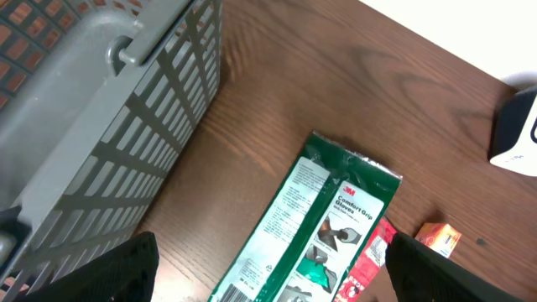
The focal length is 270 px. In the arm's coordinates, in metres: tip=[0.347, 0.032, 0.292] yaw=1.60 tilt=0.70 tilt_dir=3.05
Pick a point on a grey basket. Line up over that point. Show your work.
Grey basket: at (99, 117)
Spot straight below the gripper: (246, 225)
Gap right in the picture ≈ -0.095 m
Gap up in the picture ≈ 0.066 m
Picture right, in the arm's axes = (cos(yaw), sin(yaw)) = (cos(1.60), sin(1.60)) = (-0.029, 1.000)
Picture up, in the arm's axes = (-sin(yaw), cos(yaw)) = (-1.000, -0.029)
Move = gap right × picture right + gap up × picture up = -0.095 × (-0.029, 1.000) + 0.066 × (-1.000, -0.029) = (-0.063, -0.097) m
New position = tip + move = (0.347, 0.032) + (-0.063, -0.097) = (0.284, -0.065) m
Distance to move = √((-0.063)² + (-0.097)²) = 0.116 m
Lined up already (within 0.02 m)? 0.116 ≥ 0.02, so no
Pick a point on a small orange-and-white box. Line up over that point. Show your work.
Small orange-and-white box: at (439, 236)
Spot straight below the gripper: (246, 225)
Gap right in the picture ≈ 0.250 m
Gap up in the picture ≈ -0.010 m
Picture right, in the arm's axes = (cos(yaw), sin(yaw)) = (cos(1.60), sin(1.60)) = (-0.029, 1.000)
Picture up, in the arm's axes = (-sin(yaw), cos(yaw)) = (-1.000, -0.029)
Move = gap right × picture right + gap up × picture up = 0.250 × (-0.029, 1.000) + (-0.010) × (-1.000, -0.029) = (0.003, 0.250) m
New position = tip + move = (0.347, 0.032) + (0.003, 0.250) = (0.350, 0.282) m
Distance to move = √(0.003² + 0.250²) = 0.250 m
Lined up already (within 0.02 m)? 0.250 ≥ 0.02, so no
